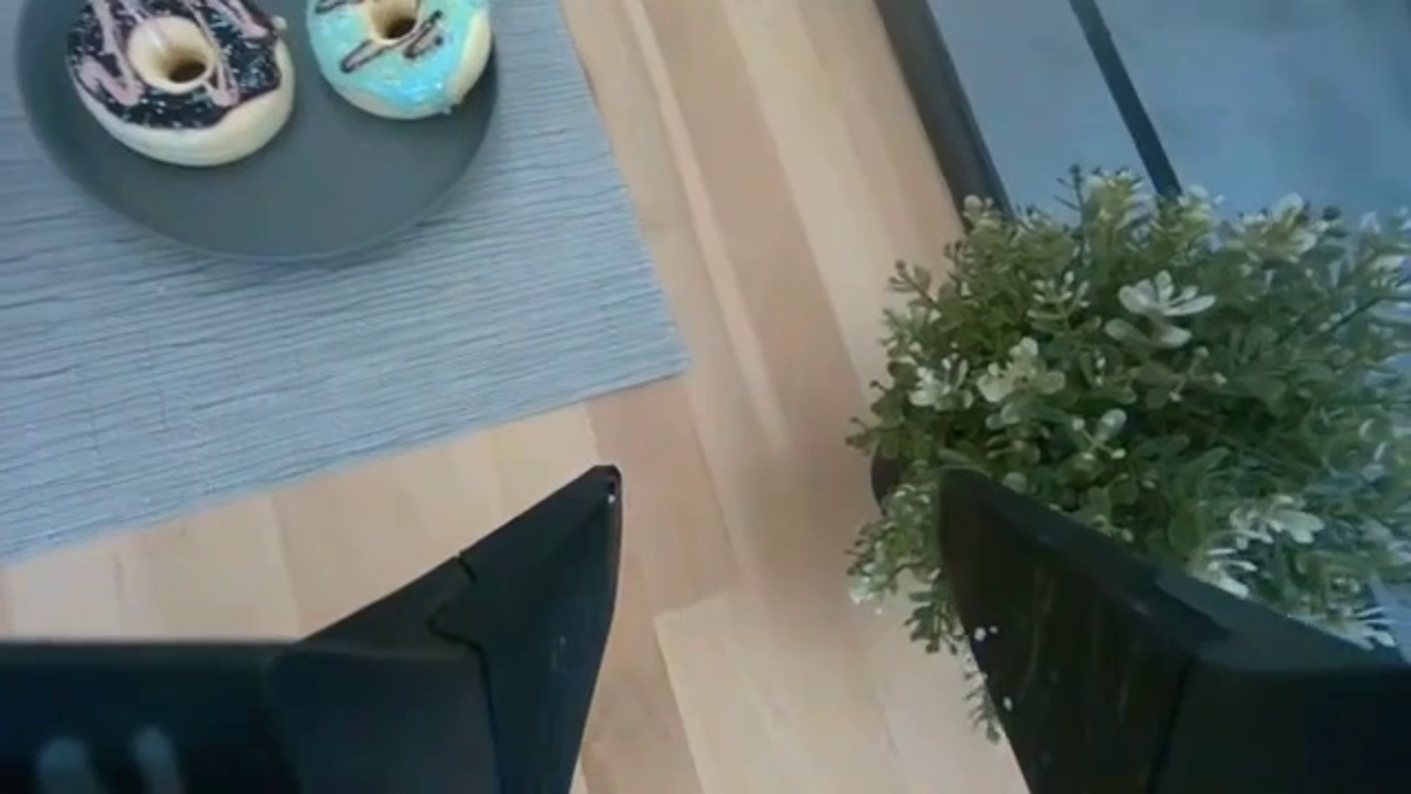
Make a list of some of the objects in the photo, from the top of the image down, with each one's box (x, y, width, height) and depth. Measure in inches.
1. dark gray plate: [15, 0, 481, 260]; 13.0 in
2. blue gray placemat: [0, 0, 686, 560]; 11.8 in
3. blue frosted donut: [306, 0, 186, 119]; 12.6 in
4. dark frosted donut: [68, 0, 225, 165]; 12.1 in
5. green potted plant: [849, 172, 562, 498]; 7.5 in

